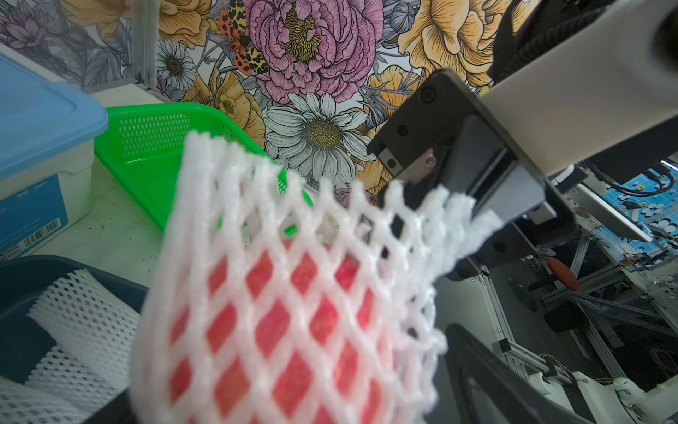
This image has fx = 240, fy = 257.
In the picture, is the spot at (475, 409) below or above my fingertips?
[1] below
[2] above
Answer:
[1]
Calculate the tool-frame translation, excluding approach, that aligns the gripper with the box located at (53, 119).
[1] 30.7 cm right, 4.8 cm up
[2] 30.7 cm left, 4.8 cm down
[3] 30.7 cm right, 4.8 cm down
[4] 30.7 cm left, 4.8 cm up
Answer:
[4]
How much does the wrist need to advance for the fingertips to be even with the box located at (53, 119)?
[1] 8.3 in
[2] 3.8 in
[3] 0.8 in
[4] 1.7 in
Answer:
[1]
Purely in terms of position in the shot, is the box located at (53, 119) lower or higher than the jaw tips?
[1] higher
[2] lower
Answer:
[1]
